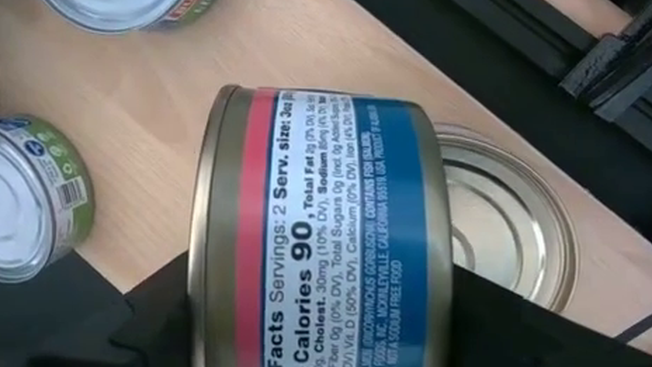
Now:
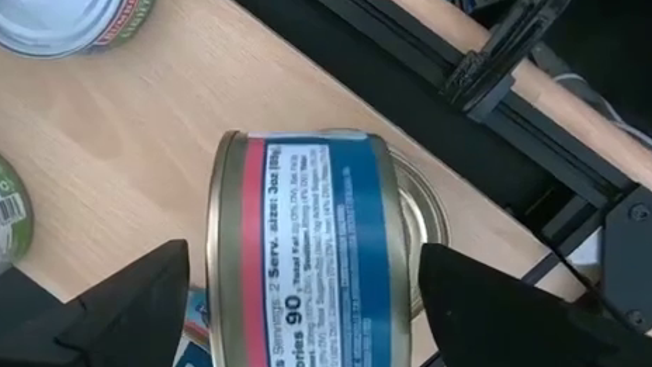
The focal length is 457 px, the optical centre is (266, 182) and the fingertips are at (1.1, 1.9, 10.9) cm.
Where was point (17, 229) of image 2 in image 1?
[78, 214]
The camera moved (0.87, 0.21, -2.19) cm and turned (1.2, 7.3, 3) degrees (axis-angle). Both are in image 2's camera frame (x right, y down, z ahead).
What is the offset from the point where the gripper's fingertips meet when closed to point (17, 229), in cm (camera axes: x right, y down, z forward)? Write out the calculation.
Same point in image 1: (78, 214)
Lens distortion: small
Corrected for the turn = (78, 214) rotated by (-1.2, -7.3, -3) degrees = (8, 238)
Shift in x = 8 − 17 = -9 px, too small to triangulate
Depth by eye ≈ 23.8 cm
Right of the camera = (x − centre x) × depth / focal length = (17 − 266) × 23.8 / 457 = -13.0 cm
Down from the camera = (y − centre y) × depth / focal length = (229 − 182) × 23.8 / 457 = 2.4 cm
From the fingertips = (right, down, depth) − fingertips = (-13.0, 2.4, 23.8) − (1.1, 1.9, 10.9) = (-14.1, 0.5, 12.9) cm
Between the fingers? no
